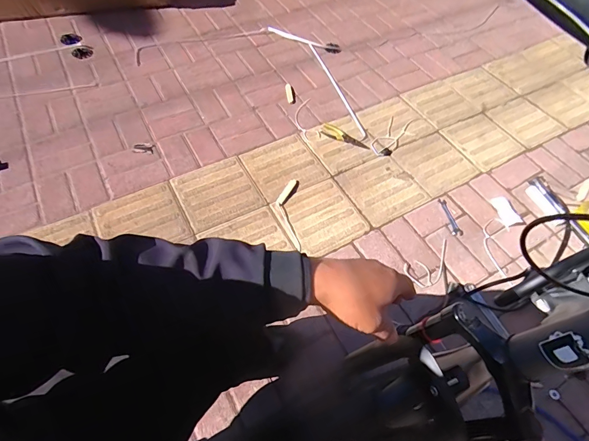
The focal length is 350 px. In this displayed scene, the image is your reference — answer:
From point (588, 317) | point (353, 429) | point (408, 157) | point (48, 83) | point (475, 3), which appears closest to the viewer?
point (588, 317)

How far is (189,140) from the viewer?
1320 millimetres

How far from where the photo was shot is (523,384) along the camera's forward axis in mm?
370

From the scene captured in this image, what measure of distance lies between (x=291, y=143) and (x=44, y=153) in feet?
2.957

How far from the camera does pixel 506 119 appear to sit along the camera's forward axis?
1.348 meters

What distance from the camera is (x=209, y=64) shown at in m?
1.546

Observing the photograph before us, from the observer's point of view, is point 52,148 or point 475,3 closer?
point 52,148

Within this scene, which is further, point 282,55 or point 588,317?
point 282,55

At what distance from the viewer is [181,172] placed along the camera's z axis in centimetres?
123.2

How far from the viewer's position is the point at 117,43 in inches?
64.21

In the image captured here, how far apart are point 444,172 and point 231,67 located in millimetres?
979

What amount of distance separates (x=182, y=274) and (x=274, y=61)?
1.424 meters

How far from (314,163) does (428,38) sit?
938mm

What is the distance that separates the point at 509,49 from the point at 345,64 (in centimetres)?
77.5

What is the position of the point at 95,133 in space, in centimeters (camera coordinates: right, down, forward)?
(-77.0, -33.7, 137.1)

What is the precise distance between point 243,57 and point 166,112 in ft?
1.422

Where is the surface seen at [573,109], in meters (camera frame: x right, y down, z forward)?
(1.129, -0.451, 1.379)

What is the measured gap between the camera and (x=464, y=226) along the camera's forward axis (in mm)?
1105

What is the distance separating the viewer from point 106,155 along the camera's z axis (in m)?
1.262

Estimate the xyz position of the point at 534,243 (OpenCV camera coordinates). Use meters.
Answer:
(0.745, 0.071, 1.062)

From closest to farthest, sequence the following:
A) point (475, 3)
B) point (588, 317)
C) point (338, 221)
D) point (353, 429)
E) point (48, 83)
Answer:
point (588, 317)
point (353, 429)
point (338, 221)
point (48, 83)
point (475, 3)

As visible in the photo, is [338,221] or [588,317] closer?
[588,317]

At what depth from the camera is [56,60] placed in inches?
60.78
